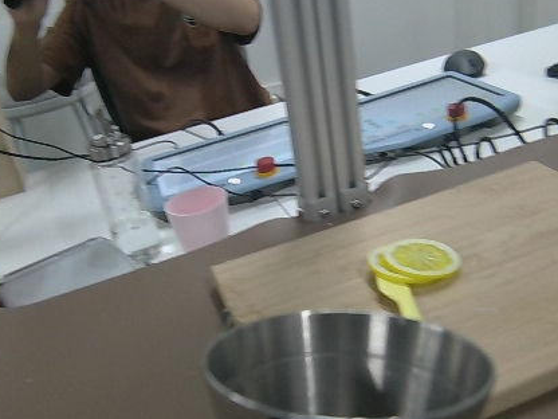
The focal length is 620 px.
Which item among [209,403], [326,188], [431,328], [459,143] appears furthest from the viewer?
[459,143]

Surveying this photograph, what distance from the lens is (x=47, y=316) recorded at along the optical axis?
546mm

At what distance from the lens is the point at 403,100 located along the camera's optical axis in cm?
109.9

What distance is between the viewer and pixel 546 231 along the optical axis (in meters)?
0.495

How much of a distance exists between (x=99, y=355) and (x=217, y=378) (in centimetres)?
29.4

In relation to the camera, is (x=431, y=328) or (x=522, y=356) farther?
(x=522, y=356)

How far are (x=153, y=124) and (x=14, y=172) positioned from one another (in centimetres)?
47.5

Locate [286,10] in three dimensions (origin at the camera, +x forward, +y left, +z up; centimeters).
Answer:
(51.7, -0.6, 16.4)

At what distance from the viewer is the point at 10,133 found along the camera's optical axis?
111.4 cm

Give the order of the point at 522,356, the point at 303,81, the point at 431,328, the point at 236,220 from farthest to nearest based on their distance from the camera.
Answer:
the point at 236,220
the point at 303,81
the point at 522,356
the point at 431,328

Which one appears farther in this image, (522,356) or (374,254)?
(374,254)

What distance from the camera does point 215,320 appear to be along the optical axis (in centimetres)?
49.7

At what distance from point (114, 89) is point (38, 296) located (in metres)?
0.914

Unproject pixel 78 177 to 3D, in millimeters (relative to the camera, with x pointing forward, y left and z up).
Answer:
(1129, 362, 57)

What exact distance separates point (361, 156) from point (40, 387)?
33.7 cm

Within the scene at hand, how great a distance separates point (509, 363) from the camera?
1.233 ft

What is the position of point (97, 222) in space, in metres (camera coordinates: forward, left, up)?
(0.949, 0.276, -0.019)

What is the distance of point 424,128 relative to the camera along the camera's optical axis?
967mm

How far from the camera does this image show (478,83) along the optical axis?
1088mm

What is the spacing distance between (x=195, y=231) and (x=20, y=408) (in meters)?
0.326

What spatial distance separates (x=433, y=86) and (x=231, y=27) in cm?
47.4

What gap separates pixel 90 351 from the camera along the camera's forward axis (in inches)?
19.30

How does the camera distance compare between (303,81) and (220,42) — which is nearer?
(303,81)
